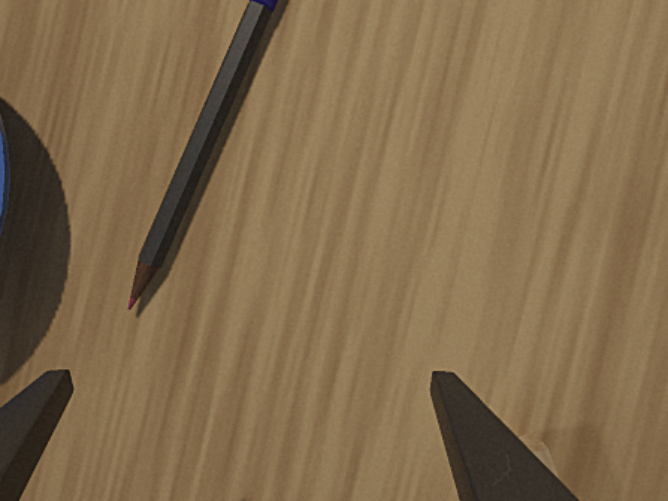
What two moves in the plane perpendicular to the gripper's axis would put the TCP in line with the pencil (centimetres)? Roughly is fine.
left: 2 / up: 2
Does reaching pixel (227,62) mean moving the hand left or right?
left
Would the hand remain short of the pencil following a 20 cm forward move along its axis?
No.
After a 20 cm push forward along its pointing axis, is the end effector still shy of pixel (227,62)?
No.
How far off is pixel (532,425) from the fingertips in each gripper direction (centimetres)? Roughly is fine.
right: 9 / down: 7 / forward: 5
